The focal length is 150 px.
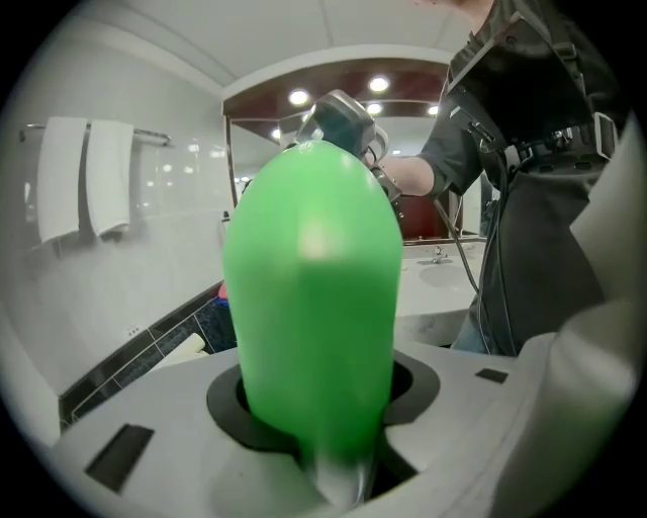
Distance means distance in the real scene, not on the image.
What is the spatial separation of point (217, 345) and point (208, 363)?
3.028ft

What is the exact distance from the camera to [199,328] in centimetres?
59.9

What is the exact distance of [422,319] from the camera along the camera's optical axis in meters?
0.507

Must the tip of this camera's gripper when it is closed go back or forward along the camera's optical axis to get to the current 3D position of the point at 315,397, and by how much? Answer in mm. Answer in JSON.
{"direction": "back", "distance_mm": 60}

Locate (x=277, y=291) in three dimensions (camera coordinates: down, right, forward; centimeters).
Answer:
(1.3, -1.6, 5.3)

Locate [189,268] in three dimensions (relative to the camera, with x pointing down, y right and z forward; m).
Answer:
(0.056, -0.625, 0.592)

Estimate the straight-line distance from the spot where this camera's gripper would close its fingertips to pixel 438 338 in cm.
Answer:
72.4

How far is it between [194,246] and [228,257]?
812mm

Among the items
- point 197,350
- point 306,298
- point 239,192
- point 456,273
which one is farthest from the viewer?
point 239,192

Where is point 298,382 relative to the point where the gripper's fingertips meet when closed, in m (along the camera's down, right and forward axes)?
(-0.003, -0.017, -0.059)

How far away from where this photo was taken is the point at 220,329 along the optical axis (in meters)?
0.731

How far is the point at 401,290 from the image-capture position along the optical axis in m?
0.669

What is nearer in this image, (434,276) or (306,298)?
(306,298)

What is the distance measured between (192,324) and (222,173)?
87.0cm

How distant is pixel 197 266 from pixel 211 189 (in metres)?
0.438

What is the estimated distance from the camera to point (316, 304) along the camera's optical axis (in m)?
0.052

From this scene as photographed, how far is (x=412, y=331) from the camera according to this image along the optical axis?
537mm

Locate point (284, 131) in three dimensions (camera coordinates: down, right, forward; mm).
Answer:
(-1059, -308, 1049)

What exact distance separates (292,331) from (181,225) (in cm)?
82.7

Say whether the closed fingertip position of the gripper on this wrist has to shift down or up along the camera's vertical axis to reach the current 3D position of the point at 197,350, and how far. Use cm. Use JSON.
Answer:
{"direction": "down", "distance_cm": 36.2}

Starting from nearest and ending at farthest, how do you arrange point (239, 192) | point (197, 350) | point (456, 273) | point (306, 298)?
point (306, 298) < point (197, 350) < point (456, 273) < point (239, 192)

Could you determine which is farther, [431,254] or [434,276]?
[431,254]

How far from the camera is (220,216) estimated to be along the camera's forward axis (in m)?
0.795

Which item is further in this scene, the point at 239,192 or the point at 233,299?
the point at 239,192

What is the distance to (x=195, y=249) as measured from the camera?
631 mm

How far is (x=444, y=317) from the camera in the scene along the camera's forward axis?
48.3 cm

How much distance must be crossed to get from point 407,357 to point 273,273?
0.256 ft
